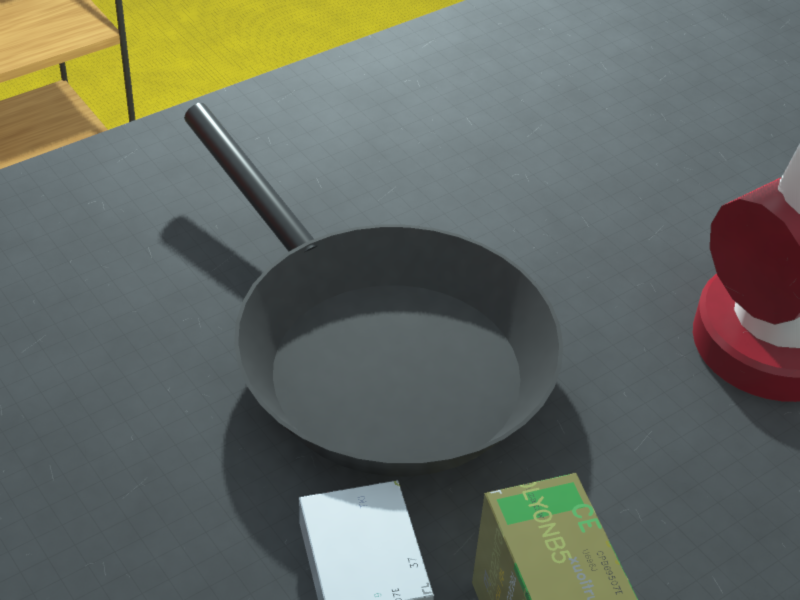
In this picture, how far from the camera is the surface at 337,282?
Its depth is about 110.2 cm.
Give the 3D distance separating the pan at 387,335 and the surface at 578,152.
approx 29.2 cm
If you stretched a string from the surface at 699,232 straight to the surface at 337,282, how long would it be?
Best guess: 31.6 cm.
How far does the surface at 699,232 lie from the point of view of this shot?
Around 118.2 cm.
Checking: how far is the pan at 387,335 from my camera right now?
Depth: 107.5 cm.
